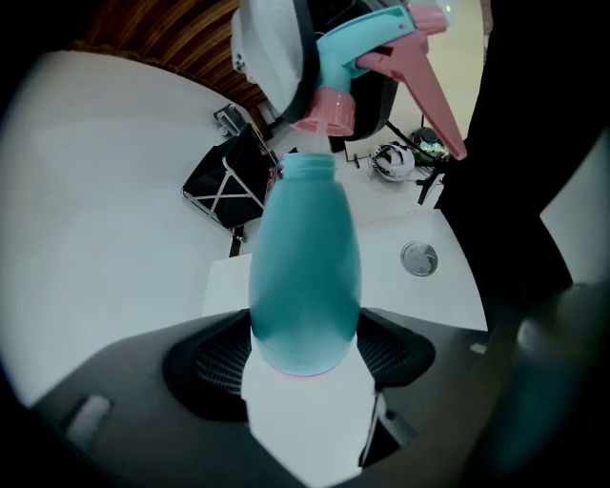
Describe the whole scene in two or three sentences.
A gripper holds a plain bottle upright in the middle of the view, and a spray head is held just above its open neck. Behind it is a pale table with a round metallic-looking disc on it. The room has light walls, with some furniture and equipment further back.

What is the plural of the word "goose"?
Geese

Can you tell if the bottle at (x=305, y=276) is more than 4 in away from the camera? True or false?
False.

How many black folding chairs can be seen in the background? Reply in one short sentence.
There is one black folding chair in the background.

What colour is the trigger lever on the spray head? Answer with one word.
Pink

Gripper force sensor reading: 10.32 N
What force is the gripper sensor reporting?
10.32 N

